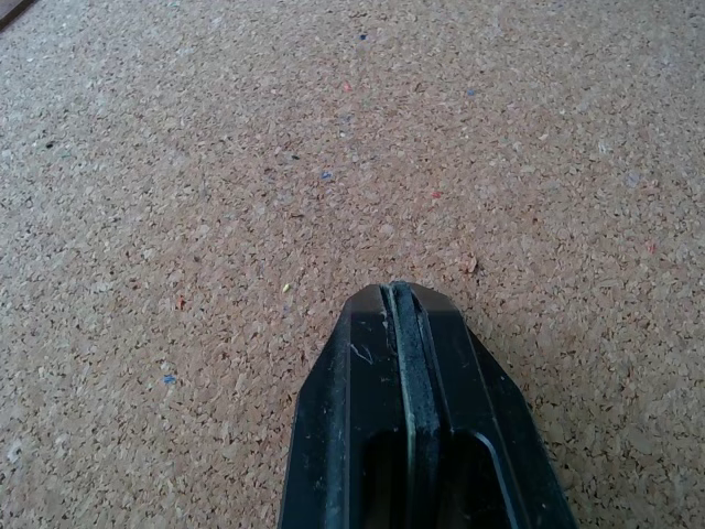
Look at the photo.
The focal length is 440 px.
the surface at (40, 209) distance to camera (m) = 0.127
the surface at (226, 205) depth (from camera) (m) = 0.124
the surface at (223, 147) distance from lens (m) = 0.134
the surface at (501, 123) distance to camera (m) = 0.132
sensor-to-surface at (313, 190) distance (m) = 0.125
